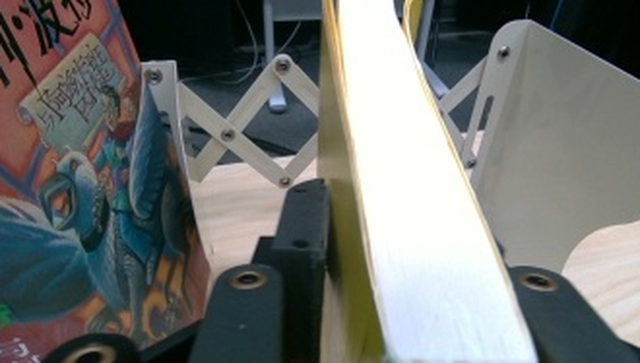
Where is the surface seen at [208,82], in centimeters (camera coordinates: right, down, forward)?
(-49.9, -44.3, 190.7)

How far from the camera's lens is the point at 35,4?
154 mm

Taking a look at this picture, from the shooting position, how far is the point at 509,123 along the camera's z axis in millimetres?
306

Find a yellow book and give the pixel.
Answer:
(406, 214)

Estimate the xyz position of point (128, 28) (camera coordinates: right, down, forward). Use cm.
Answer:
(-82.1, -65.9, 183.4)

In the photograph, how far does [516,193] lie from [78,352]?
0.30 m

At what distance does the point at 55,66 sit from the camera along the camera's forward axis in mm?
159

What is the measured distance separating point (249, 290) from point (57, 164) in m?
0.12

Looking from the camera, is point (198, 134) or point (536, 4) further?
point (536, 4)

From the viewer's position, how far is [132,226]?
0.20m

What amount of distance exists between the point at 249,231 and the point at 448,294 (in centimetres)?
30.4

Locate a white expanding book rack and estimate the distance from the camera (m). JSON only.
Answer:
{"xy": [561, 156], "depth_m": 0.259}

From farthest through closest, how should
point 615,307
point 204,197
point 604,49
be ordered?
point 604,49, point 204,197, point 615,307

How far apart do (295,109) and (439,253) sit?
5.661 feet

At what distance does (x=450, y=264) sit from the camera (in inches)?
2.51

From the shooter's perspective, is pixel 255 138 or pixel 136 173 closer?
pixel 136 173

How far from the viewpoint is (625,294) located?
12.26 inches

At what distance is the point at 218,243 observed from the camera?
0.34 m

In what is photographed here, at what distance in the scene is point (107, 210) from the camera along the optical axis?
182 mm

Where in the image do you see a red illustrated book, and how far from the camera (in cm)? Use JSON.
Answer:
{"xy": [37, 173], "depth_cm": 13.9}
